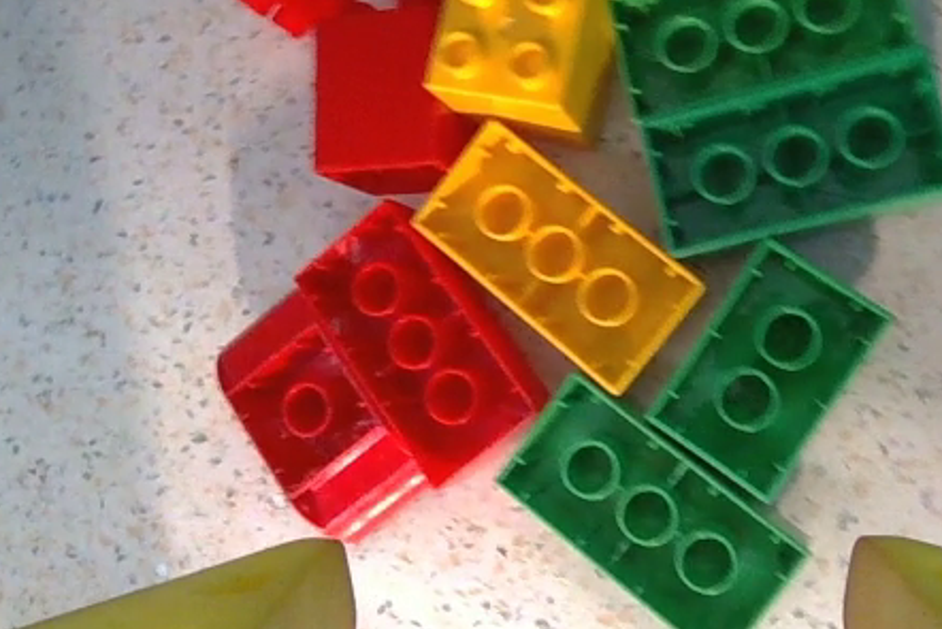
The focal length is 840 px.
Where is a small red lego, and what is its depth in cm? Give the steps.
Pixel: (423, 348)
Opposite edges: (341, 239), (493, 442)
Span in pixels = √((493 − 341)² + (442 − 239)²) = 254 px
True span ≈ 6.2 cm
Distance = focal length × true span / span in pixels = 840 × 6.2 / 254 = 20.5 cm
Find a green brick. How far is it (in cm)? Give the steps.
Pixel: (616, 491)
Opposite edges: (533, 431), (766, 607)
Span in pixels = √((766 − 533)² + (607 − 431)²) = 292 px
True span ≈ 6.3 cm
Distance = focal length × true span / span in pixels = 840 × 6.3 / 292 = 18.1 cm
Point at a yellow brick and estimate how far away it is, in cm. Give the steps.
Pixel: (578, 273)
Opposite edges: (448, 173), (663, 342)
Span in pixels = √((663 − 448)² + (342 − 173)²) = 273 px
True span ≈ 6.4 cm
Distance = focal length × true span / span in pixels = 840 × 6.4 / 273 = 19.7 cm
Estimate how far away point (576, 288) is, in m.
0.193
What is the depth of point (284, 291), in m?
0.231
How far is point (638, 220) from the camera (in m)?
0.210
